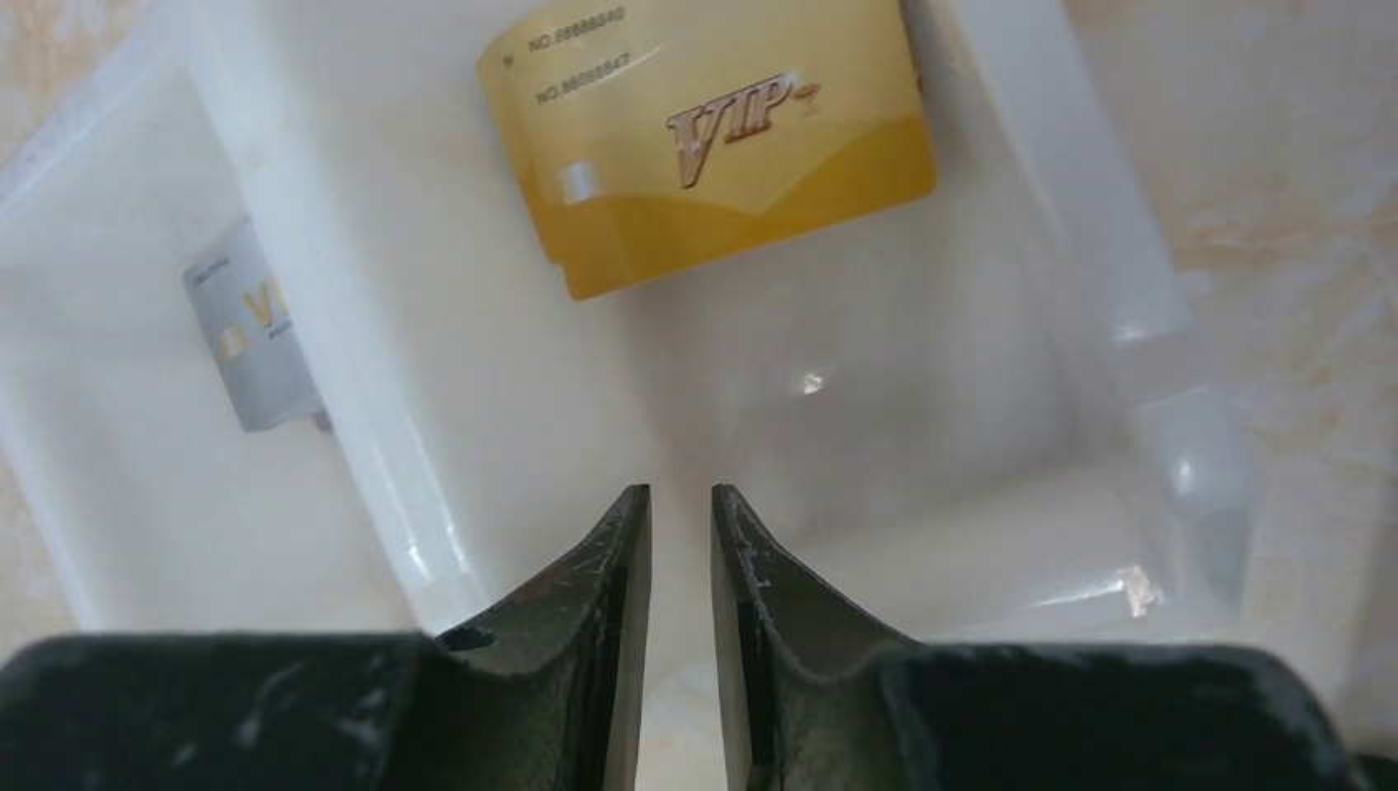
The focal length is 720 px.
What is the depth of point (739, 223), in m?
0.153
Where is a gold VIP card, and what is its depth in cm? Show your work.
Position in the image: (711, 122)
Edge pixels: (515, 168), (909, 48)
Apparent size = sqrt((909 - 515)**2 + (168 - 48)**2) = 412 px
Real size ~ 9.1 cm
Distance from the camera = focal length * real size / apparent size = 720 * 9.1 / 412 = 15.9 cm
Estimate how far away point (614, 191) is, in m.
0.160
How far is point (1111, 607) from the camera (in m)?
0.157
